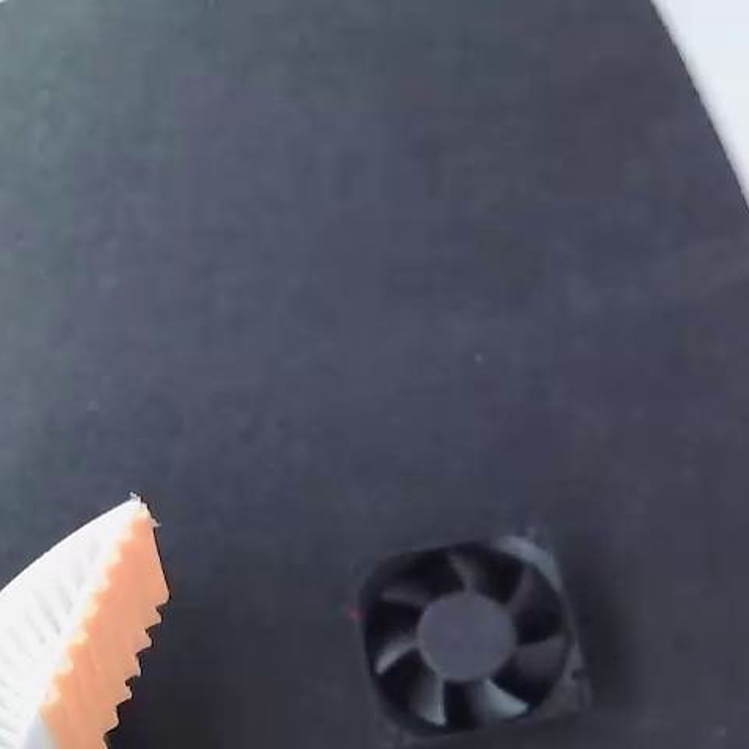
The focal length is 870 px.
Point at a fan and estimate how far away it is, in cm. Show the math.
Location: (467, 633)
Opposite edges: (369, 657), (567, 615)
Apparent size = √((567 - 369)² + (657 - 615)²) = 202 px
True size ≈ 9.0 cm
Depth = focal length · true size / apparent size = 870 · 9.0 / 202 = 38.8 cm
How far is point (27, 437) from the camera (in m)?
0.450
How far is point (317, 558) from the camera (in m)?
0.417
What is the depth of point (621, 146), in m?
0.560
